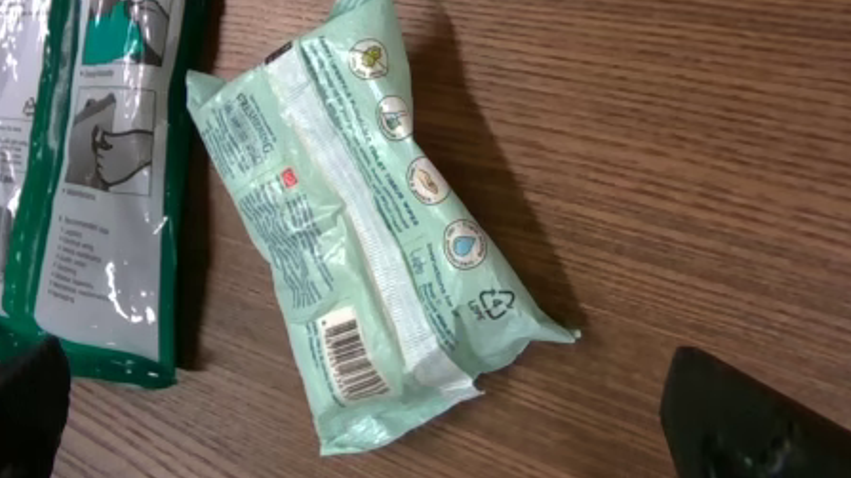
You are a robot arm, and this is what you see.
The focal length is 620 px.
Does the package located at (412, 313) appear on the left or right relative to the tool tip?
right

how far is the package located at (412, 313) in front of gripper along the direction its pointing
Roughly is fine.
Roughly 6 centimetres.

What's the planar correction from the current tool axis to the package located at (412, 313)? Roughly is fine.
1 centimetre to the right, then 4 centimetres down.

